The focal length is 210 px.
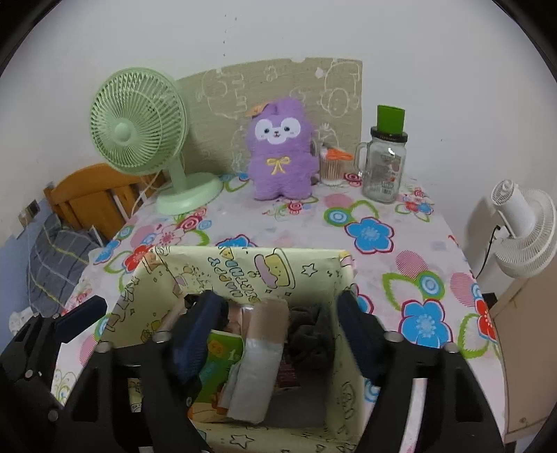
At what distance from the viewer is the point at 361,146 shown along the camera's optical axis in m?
0.394

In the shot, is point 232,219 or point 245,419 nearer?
point 245,419

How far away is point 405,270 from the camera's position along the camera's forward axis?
26.0 cm

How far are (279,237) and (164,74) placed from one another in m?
0.332

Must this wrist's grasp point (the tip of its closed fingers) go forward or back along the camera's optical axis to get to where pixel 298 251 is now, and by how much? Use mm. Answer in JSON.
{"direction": "forward", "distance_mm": 46}

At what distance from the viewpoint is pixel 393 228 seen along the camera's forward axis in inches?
12.92

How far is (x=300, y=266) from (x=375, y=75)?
1.483ft

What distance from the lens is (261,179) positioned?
0.398 metres

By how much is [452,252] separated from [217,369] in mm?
371

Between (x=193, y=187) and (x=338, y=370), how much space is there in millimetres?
458

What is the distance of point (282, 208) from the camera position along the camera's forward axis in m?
0.398

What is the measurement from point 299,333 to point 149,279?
0.496ft

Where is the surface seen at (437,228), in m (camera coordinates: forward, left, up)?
(0.316, -0.296, 0.020)

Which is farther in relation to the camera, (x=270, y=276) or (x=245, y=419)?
(x=270, y=276)

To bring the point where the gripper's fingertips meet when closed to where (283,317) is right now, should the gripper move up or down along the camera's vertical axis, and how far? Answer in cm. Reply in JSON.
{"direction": "down", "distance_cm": 1.9}

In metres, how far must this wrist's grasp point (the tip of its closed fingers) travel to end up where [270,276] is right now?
0.062

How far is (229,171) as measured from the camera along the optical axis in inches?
21.62

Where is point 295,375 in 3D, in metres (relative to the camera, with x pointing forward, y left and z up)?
(0.137, -0.014, -0.101)

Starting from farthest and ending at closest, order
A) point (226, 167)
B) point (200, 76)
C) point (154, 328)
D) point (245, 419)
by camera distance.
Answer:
point (226, 167) → point (200, 76) → point (154, 328) → point (245, 419)

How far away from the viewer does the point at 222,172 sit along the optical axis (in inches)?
21.72

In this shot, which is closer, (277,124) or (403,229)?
(403,229)

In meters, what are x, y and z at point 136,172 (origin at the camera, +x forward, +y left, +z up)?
(0.338, 0.272, 0.129)

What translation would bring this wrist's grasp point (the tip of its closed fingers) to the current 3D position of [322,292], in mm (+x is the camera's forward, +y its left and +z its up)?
(69, -43, -15)

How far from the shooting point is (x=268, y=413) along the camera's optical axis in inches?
5.84

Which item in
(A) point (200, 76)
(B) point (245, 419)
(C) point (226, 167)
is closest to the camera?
(B) point (245, 419)

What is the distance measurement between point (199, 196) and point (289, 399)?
0.410 meters

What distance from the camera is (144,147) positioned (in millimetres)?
290
